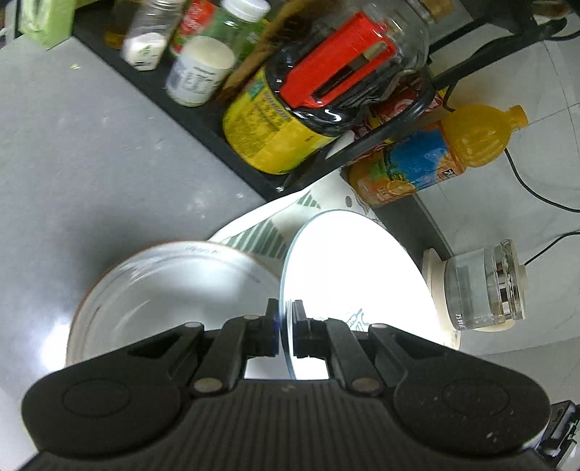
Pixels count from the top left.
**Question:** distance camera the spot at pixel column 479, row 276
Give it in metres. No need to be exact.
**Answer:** Approx. 0.37 m

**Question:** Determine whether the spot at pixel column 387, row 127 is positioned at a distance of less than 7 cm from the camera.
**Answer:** No

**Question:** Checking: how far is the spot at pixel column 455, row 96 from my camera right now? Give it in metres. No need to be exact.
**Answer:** Approx. 0.28 m

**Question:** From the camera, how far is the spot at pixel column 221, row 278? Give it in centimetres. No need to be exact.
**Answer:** Approx. 21 cm

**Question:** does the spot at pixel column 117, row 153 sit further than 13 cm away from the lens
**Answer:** Yes

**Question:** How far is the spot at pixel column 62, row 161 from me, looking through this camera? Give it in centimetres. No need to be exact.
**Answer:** Approx. 16 cm

